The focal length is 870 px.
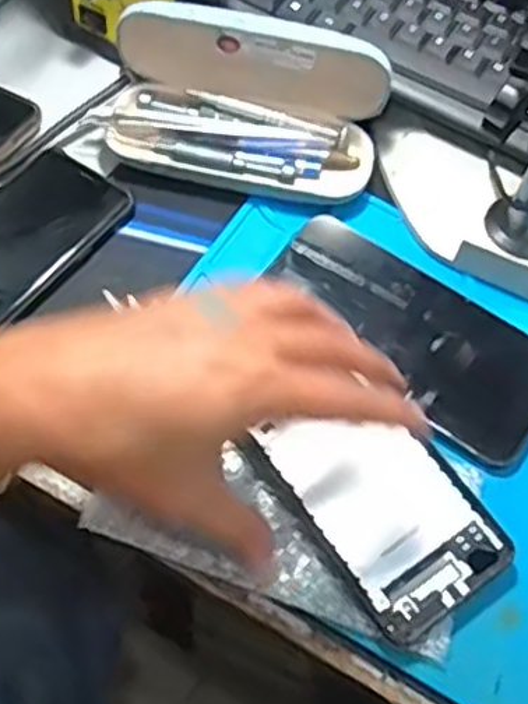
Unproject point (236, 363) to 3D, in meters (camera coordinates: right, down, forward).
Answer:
(-0.010, 0.004, 0.329)

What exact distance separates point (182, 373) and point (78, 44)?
1.102ft

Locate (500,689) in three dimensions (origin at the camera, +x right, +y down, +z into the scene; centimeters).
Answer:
(10.2, 14.4, 38.9)

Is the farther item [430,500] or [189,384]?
[430,500]

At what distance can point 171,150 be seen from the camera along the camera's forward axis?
1.686 feet

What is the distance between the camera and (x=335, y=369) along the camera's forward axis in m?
0.357

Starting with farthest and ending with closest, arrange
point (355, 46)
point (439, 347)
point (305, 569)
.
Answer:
point (439, 347), point (355, 46), point (305, 569)

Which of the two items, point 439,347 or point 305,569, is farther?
point 439,347

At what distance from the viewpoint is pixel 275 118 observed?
1.706 ft

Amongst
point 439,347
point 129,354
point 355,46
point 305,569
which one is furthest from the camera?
point 439,347

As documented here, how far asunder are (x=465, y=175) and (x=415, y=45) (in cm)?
8.4

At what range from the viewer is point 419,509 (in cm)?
41.4

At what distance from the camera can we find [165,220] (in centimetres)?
50.8

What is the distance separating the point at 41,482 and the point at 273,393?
0.494 ft

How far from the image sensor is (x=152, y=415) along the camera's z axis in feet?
1.036

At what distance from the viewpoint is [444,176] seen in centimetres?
51.9

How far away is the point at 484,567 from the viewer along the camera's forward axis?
0.407m

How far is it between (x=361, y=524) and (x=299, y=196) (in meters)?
0.201

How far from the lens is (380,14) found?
20.57 inches

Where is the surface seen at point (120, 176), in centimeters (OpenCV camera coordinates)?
(-8.6, -10.5, 51.5)

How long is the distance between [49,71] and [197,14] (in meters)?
0.144

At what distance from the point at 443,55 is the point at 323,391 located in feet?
0.897

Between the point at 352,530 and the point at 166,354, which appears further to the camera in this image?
the point at 352,530
